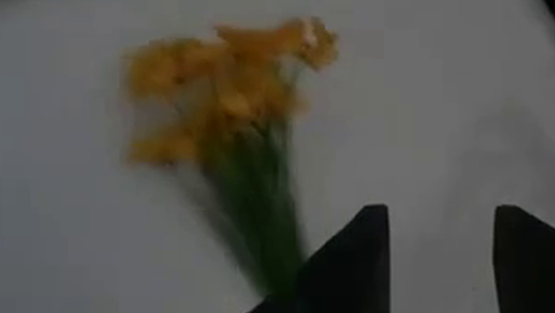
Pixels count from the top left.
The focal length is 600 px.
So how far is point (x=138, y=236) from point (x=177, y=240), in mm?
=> About 21 millimeters.
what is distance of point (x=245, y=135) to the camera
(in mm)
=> About 351 millimeters.
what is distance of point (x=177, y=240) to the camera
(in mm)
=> About 351 millimeters.
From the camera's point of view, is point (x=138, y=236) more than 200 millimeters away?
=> Yes.
